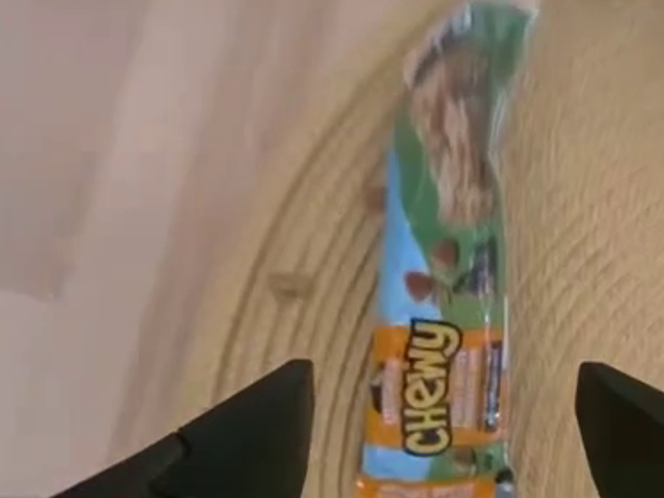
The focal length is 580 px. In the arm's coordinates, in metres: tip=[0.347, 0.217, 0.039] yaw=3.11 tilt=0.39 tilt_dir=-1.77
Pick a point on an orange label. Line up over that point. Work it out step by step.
Orange label: at (435, 393)
Going straight down, the gripper lands at: (429, 379)
Gap right in the image ≈ 0.002 m
Gap up in the image ≈ -0.004 m
Image right, in the arm's axes = (cos(yaw), sin(yaw)) = (cos(3.11), sin(3.11)) = (-1.000, 0.032)
Image up, in the arm's axes = (-sin(yaw), cos(yaw)) = (-0.032, -1.000)
Move = gap right · image right + gap up · image up = 0.002 · (-1.000, 0.032) + (-0.004) · (-0.032, -1.000) = (-0.002, 0.004) m
Goal = tip + move = (0.347, 0.217) + (-0.002, 0.004) = (0.345, 0.221) m
Length of the move = √((-0.002)² + 0.004²) = 0.004 m
Lined up before the move (within 0.02 m)? 0.004 < 0.02, so yes
